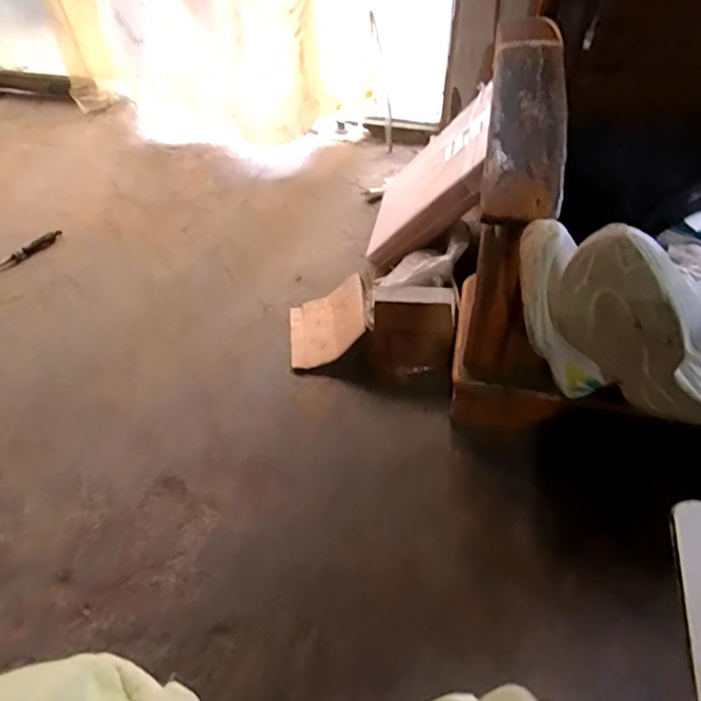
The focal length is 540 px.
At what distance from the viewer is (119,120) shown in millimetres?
1746

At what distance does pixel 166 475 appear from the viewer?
0.937 metres

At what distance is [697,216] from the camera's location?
0.752m

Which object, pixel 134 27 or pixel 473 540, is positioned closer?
pixel 473 540

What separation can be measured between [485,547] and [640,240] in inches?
23.36

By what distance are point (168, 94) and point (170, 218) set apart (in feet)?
1.523

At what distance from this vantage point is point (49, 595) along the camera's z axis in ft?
2.665

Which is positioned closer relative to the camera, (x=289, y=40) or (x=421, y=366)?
(x=421, y=366)

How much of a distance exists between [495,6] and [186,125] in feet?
3.048

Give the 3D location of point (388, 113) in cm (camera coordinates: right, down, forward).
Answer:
(10.7, -66.6, 152.7)

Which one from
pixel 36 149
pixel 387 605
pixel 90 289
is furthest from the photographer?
pixel 36 149

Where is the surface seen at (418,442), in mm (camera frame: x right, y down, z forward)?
(124, 166, 980)

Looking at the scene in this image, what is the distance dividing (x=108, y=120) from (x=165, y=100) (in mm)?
294

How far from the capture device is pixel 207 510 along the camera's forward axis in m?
0.903

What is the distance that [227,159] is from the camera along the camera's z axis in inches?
61.06

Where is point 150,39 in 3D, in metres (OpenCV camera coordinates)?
(-0.546, -0.847, 1.479)

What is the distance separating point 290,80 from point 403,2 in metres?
0.349

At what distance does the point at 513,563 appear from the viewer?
0.857m

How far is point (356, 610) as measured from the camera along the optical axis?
807 mm

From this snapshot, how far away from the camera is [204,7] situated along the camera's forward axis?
1347 millimetres

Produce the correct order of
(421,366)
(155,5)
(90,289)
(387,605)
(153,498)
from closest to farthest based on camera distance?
(387,605)
(153,498)
(421,366)
(90,289)
(155,5)

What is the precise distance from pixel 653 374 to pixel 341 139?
131.2cm

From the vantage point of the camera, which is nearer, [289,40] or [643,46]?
[643,46]
